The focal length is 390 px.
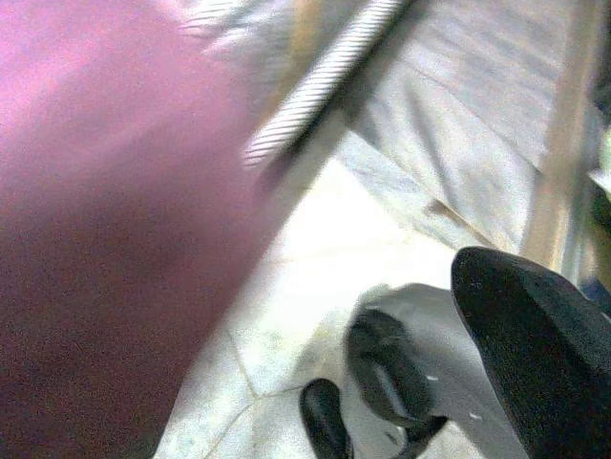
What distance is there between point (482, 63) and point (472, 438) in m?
1.020

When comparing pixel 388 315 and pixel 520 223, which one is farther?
pixel 520 223

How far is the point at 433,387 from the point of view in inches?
9.43

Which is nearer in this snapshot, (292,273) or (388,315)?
(388,315)

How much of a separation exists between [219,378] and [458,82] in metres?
0.847

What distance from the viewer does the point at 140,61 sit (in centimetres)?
7.5

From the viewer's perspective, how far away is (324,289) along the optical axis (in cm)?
64.6

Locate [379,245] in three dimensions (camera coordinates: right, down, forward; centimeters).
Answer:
(12.9, 3.0, 69.7)

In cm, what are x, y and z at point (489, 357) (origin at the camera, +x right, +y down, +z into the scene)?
(3.9, 2.8, 8.4)

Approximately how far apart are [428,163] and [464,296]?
77.1 centimetres

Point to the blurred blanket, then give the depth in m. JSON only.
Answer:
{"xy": [105, 220], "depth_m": 0.075}

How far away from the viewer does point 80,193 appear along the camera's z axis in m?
0.073

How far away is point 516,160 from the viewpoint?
3.010 ft

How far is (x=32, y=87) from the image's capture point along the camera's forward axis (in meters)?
0.070

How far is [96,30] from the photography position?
0.074 m

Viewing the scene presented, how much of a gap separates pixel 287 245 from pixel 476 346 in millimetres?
564

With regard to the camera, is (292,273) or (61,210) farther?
(292,273)

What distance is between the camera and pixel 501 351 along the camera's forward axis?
80mm
